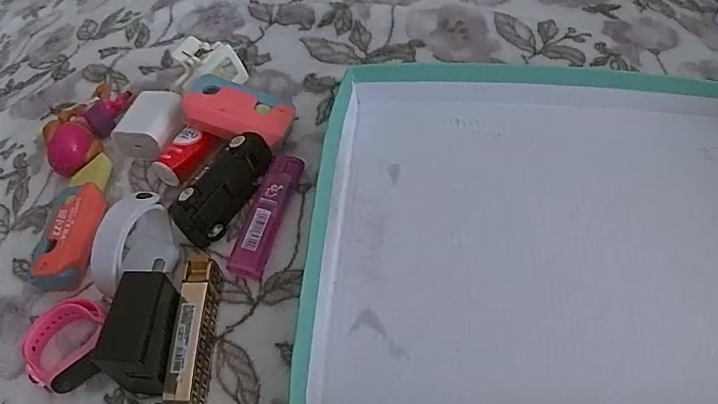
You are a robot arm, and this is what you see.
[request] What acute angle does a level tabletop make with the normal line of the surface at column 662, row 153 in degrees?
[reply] 90
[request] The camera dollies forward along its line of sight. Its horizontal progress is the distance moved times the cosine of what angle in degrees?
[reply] 52
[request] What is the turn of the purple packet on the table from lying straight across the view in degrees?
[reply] 75
